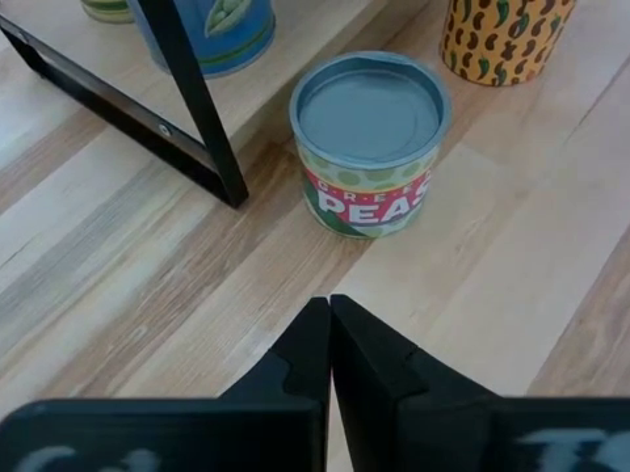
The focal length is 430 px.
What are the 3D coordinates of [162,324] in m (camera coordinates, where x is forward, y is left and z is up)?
(0.196, 0.072, -0.042)

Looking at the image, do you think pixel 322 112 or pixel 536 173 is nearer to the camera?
pixel 322 112

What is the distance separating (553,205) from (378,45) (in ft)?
0.46

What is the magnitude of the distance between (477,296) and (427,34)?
6.88 inches

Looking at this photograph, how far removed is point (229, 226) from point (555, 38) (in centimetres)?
19.7

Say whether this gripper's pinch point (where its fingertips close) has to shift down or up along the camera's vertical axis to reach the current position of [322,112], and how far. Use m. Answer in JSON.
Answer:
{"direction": "up", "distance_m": 0.073}

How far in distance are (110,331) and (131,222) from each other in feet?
0.20

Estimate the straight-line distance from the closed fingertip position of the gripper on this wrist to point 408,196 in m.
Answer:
0.09

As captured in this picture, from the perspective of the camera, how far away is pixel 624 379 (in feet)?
0.57

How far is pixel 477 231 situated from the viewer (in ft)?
0.68

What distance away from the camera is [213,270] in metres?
0.21

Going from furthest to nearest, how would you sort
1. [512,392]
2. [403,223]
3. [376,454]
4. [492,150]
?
[492,150] → [403,223] → [512,392] → [376,454]

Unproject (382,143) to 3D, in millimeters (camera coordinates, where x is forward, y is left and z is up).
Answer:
(173, -27, 37)

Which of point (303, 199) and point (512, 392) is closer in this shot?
point (512, 392)

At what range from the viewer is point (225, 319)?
195 mm

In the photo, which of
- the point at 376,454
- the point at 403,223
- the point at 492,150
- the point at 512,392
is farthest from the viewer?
the point at 492,150

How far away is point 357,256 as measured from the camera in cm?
20.6

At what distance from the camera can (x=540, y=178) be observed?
21.9 centimetres

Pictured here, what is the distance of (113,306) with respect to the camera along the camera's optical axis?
0.660 feet

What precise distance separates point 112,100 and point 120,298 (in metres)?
0.11

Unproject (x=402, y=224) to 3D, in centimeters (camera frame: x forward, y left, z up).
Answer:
(20.9, -4.2, 0.5)

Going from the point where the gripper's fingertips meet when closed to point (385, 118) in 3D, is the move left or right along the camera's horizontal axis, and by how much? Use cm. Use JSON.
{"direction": "right", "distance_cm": 2.6}

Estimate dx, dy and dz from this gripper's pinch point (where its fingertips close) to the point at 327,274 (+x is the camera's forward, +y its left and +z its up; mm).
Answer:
(92, -3, 2)

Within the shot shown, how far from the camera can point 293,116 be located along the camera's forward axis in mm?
174

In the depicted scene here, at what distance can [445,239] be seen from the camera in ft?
0.68

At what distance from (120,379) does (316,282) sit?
10.0 cm

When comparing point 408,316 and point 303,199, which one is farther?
point 303,199
